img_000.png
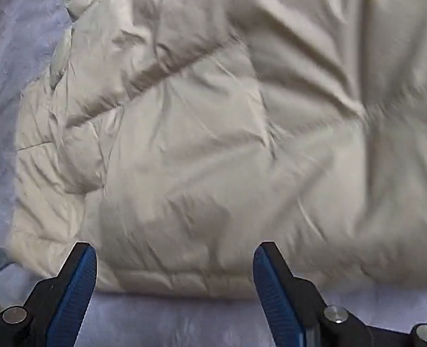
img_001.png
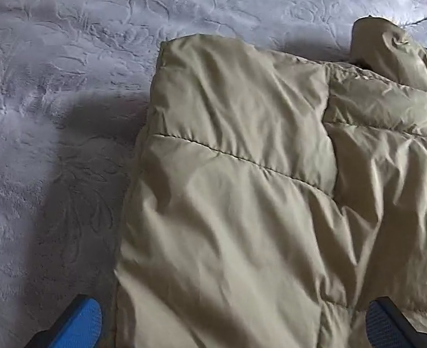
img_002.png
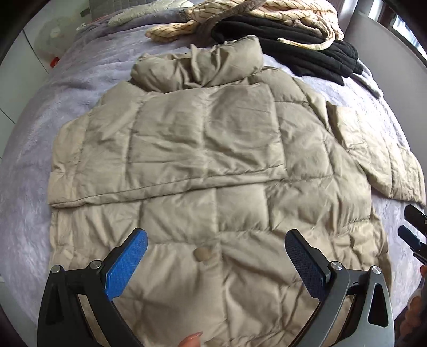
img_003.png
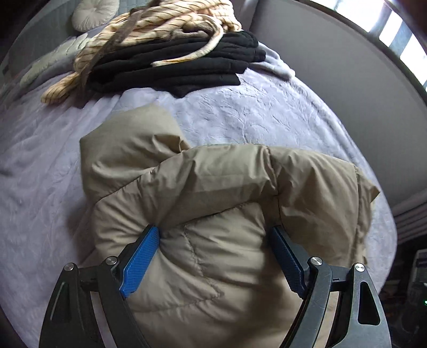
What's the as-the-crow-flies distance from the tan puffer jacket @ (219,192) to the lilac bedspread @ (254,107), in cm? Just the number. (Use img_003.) 24.3
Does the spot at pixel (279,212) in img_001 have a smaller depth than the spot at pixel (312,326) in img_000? Nope.
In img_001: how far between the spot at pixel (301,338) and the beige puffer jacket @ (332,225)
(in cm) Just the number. 6.0
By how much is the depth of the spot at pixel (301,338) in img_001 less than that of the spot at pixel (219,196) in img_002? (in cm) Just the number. 4.4
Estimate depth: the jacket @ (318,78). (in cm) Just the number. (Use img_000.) 14.0
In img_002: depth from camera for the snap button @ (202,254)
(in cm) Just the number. 15.1
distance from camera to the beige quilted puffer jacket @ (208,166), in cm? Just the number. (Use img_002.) 17.4
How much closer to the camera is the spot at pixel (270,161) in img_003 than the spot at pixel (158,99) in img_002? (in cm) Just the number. 9.3
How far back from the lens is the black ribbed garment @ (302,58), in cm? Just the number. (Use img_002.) 26.9
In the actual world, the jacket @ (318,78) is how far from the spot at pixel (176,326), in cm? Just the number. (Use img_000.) 20.2
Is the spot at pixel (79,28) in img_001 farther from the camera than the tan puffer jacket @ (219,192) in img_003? Yep.
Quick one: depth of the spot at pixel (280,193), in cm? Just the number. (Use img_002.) 17.4
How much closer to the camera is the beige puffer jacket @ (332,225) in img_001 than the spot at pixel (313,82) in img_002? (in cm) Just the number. 13.1
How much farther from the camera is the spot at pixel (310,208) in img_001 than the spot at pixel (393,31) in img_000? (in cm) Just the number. 3.9
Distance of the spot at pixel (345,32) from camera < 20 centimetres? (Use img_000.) Yep.
